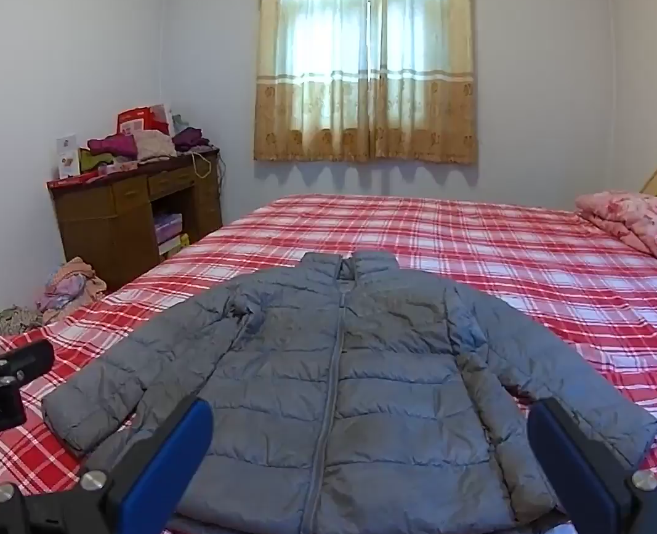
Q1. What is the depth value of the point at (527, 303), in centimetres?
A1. It's roughly 64.2 centimetres from the lens.

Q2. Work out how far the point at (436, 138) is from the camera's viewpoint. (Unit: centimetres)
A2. About 219.7 centimetres from the camera.

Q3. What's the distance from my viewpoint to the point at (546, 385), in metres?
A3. It's roughly 0.394 metres from the lens.

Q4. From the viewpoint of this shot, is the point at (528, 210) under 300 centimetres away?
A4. yes

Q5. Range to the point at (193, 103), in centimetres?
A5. The depth is 254.6 centimetres.

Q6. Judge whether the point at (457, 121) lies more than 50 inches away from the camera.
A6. yes

